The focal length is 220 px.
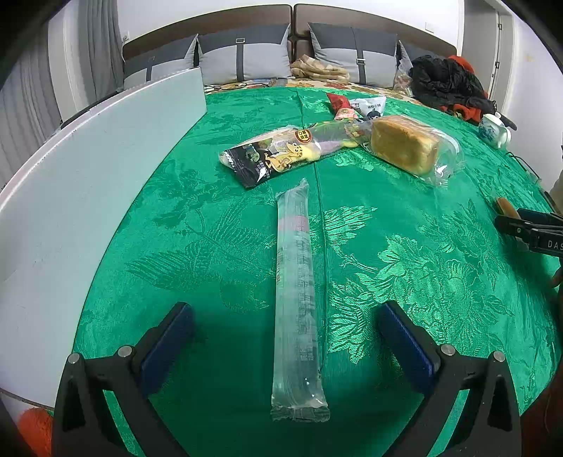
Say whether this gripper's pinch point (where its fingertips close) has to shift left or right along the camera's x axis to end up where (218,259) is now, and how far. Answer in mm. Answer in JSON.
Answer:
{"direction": "left", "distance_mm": 42}

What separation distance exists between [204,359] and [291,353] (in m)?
0.05

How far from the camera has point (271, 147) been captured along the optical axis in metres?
0.18

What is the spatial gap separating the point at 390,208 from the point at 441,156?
96 mm

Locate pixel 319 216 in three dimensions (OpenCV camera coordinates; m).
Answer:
(0.026, -0.018, 0.156)

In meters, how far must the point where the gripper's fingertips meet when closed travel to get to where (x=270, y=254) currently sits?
0.03

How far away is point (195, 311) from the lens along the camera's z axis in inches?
4.42

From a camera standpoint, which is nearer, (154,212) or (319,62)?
(154,212)

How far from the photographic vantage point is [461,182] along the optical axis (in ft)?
0.64

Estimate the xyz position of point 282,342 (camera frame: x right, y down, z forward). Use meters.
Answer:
(-0.001, 0.044, 0.088)

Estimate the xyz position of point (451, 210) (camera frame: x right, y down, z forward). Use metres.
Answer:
(0.162, -0.030, 0.162)

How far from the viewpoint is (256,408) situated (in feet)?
0.26

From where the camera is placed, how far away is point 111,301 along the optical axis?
0.367ft

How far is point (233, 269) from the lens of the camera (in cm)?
13.0

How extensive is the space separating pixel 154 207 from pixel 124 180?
0.142 feet

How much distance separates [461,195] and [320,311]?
0.21 m

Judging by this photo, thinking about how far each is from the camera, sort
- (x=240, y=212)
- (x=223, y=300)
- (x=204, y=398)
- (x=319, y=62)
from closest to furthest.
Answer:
(x=204, y=398)
(x=223, y=300)
(x=240, y=212)
(x=319, y=62)

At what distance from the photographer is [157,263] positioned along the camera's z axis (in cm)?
13.2

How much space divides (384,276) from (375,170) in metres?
0.12

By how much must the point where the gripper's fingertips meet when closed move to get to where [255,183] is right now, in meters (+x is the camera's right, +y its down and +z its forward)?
(-0.023, -0.083, 0.045)

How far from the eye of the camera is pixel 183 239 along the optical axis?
14.6 cm

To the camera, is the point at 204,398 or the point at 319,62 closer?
the point at 204,398

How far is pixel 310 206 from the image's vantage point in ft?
0.53

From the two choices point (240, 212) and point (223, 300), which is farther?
point (240, 212)

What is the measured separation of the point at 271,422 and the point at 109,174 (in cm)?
21.0

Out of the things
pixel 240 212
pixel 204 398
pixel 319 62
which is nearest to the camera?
pixel 204 398

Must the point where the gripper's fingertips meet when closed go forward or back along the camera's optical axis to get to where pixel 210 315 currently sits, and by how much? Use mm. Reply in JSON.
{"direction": "back", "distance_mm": 20}
